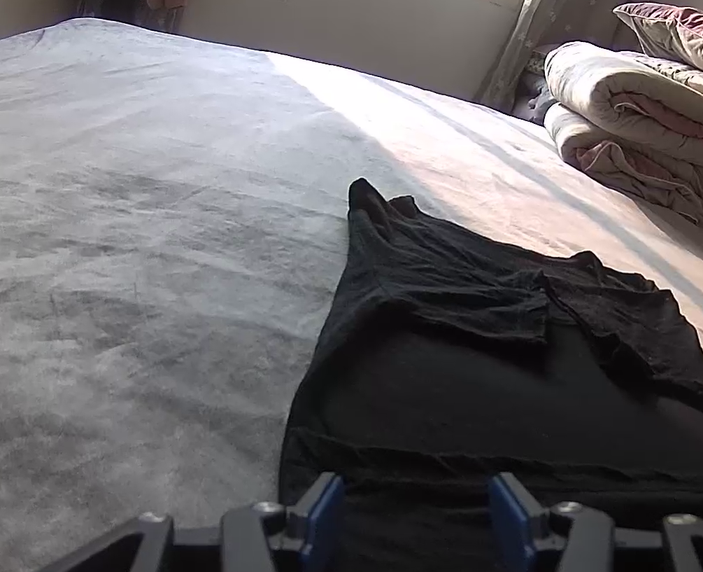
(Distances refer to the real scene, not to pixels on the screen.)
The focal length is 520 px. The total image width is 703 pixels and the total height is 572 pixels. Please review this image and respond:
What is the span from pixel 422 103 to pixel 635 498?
3.556 ft

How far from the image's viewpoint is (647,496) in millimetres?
199

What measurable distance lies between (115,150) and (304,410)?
360 millimetres

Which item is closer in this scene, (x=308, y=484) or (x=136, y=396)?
(x=308, y=484)

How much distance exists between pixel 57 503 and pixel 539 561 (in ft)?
0.505

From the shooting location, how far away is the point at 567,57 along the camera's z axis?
1.194 meters

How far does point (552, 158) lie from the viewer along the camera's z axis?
1000 mm

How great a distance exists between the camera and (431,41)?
2.279 meters

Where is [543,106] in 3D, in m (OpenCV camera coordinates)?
(0.650, -0.648, 1.677)

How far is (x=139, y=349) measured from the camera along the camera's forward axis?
0.228 meters

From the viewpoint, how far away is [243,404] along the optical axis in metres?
0.216

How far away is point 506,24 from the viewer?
219.4 centimetres

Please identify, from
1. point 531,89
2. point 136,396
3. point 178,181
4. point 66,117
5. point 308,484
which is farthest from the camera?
point 531,89

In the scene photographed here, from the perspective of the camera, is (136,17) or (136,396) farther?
(136,17)

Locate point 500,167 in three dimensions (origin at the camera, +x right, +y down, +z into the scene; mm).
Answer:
(222, -185, 763)

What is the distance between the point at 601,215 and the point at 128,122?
24.56 inches

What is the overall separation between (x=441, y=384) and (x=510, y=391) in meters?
0.041

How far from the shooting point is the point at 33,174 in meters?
0.369

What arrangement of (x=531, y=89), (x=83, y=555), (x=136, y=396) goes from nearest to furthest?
(x=83, y=555), (x=136, y=396), (x=531, y=89)

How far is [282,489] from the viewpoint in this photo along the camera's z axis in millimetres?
175

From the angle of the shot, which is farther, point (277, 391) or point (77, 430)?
point (277, 391)

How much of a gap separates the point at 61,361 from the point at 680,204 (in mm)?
1117

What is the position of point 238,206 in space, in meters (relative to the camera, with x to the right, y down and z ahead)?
(-0.086, -0.062, 0.390)
